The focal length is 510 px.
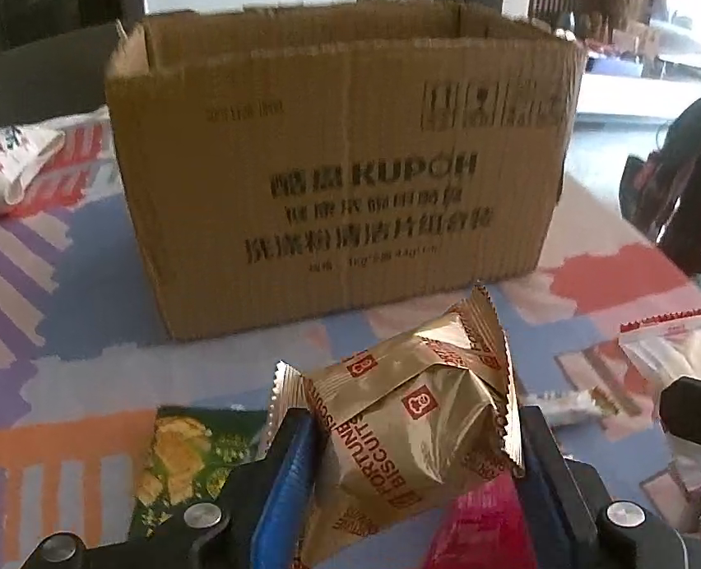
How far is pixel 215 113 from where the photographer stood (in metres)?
0.20

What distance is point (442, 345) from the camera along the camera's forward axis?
4.87 inches

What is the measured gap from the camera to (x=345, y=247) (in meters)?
0.26

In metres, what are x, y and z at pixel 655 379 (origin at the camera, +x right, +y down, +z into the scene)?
(0.098, 0.031, 0.141)

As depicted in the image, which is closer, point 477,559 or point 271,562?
point 271,562

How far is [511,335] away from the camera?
0.28 meters

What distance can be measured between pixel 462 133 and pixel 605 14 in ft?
8.89

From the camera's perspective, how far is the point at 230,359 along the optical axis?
0.27 meters

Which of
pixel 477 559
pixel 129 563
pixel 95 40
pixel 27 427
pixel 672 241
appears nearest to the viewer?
pixel 129 563

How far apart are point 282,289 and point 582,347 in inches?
6.74

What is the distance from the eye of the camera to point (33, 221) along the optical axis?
0.39 m

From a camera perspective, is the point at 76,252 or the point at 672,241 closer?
the point at 76,252

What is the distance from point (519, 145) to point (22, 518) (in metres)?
0.31

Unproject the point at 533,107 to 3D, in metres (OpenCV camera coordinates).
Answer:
(0.090, -0.089, 0.230)

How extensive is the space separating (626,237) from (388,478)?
33.1 cm

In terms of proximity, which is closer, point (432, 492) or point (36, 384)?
point (432, 492)

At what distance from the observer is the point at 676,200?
469 mm

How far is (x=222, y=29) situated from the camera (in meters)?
0.30

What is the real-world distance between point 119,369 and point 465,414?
8.52 inches

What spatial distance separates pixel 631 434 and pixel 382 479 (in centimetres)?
17.7

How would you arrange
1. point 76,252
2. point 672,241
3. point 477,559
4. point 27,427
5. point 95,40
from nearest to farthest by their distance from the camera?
point 477,559 → point 27,427 → point 76,252 → point 672,241 → point 95,40

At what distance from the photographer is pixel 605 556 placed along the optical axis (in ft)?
0.22

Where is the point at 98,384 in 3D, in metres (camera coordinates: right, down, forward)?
(-0.140, 0.054, 0.251)
